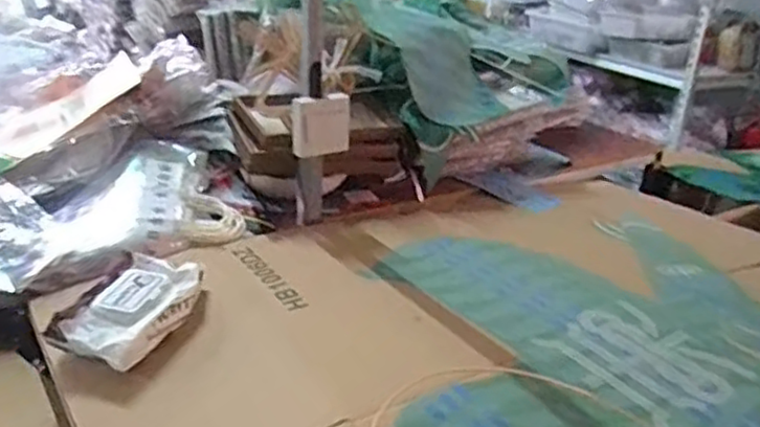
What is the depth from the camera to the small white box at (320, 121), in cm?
108.9
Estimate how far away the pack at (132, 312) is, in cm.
85.9
